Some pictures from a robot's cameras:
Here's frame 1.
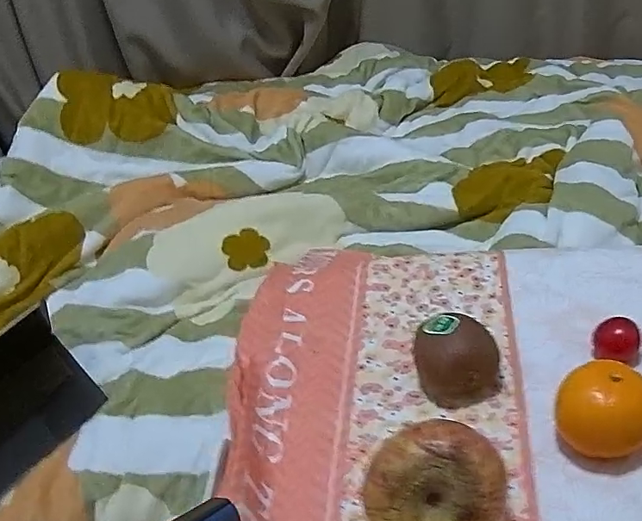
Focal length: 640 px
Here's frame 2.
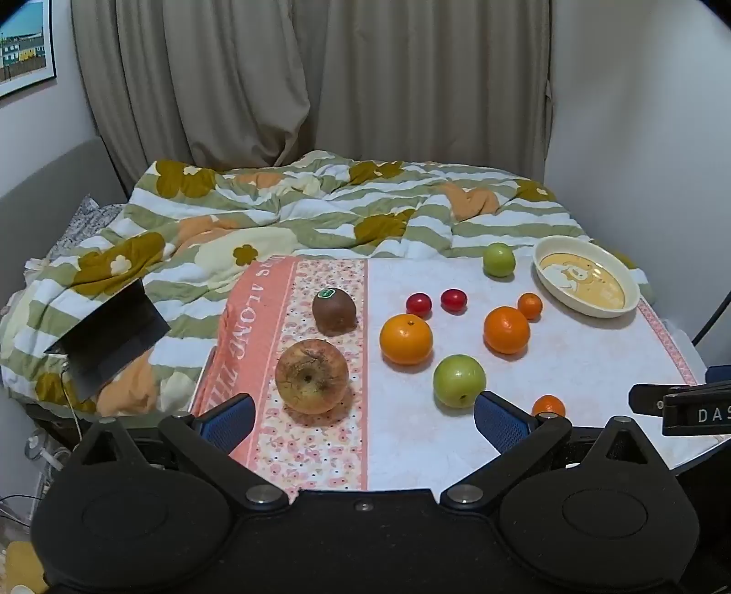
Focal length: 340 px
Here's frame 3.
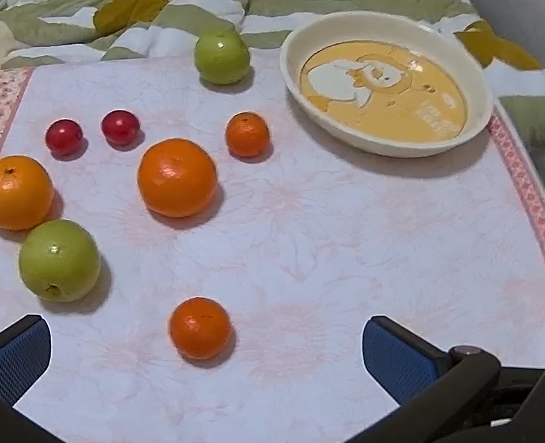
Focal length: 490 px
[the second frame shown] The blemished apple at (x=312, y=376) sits 306 millimetres from the camera.
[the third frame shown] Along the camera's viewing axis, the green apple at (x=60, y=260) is 281 millimetres out.
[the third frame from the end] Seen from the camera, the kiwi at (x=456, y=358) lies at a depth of 376 millimetres.
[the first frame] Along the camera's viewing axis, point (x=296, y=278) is 519 millimetres out.
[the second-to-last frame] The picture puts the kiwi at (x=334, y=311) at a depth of 404 millimetres.
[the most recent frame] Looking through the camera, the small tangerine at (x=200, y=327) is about 279 millimetres away.
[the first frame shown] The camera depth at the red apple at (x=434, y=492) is 274 millimetres.
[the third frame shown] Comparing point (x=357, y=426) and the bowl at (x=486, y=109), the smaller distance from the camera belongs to point (x=357, y=426).
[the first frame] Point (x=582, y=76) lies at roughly 1271 millimetres from the camera.
